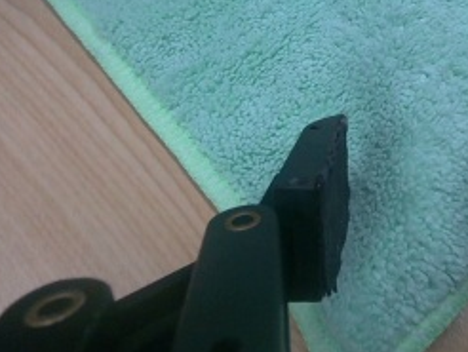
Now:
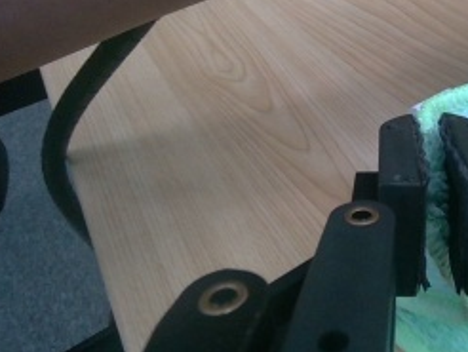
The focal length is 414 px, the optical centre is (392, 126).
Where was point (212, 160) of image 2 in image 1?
out of view
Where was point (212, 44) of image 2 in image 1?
out of view
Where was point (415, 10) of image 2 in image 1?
out of view
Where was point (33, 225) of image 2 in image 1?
out of view
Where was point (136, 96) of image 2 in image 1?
out of view
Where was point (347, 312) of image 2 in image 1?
on the gripper
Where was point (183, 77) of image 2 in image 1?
out of view
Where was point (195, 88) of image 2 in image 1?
out of view
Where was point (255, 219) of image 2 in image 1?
out of view
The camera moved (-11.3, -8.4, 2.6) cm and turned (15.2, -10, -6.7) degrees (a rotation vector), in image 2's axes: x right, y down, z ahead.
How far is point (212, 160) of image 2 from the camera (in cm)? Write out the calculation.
In image 1: out of view, so can't triangulate
Depth by eye ≈ 21.0 cm
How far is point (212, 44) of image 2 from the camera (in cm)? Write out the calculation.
In image 1: out of view, so can't triangulate
Depth by eye ≈ 28.3 cm
